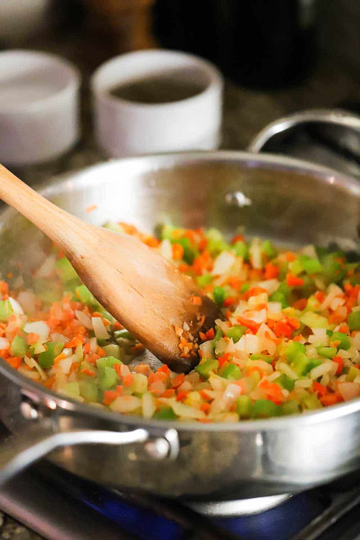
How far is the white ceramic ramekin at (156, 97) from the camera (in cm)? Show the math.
Endpoints: (91, 104), (222, 104)
True span ≈ 8.0 cm
Span in the image = 222 - 91 = 131 px
Focal length ≈ 1510 px
Depth = focal length * true span / span in the image = 1510 * 8.0 / 131 = 92.2 cm
